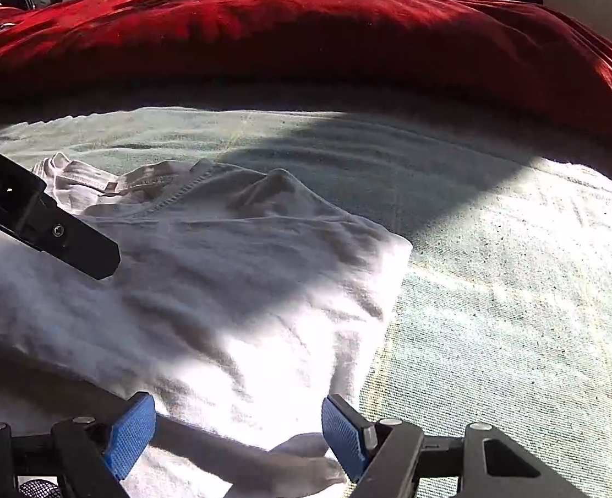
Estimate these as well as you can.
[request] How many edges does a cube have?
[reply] 12 edges
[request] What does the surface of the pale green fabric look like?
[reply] Woven, with faint lines
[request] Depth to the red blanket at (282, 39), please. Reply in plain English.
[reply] It's 48.3cm away.
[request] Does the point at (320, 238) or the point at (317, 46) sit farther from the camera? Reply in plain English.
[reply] The point at (317, 46).
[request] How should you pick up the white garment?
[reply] Pinch a fold and lift gently
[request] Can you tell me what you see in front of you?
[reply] I see a white garment lying on a pale green cloth in patchy sunlight, with red fabric behind it and blue-padded gripper fingers in the foreground.
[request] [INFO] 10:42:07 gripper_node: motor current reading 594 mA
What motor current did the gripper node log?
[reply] 594 mA
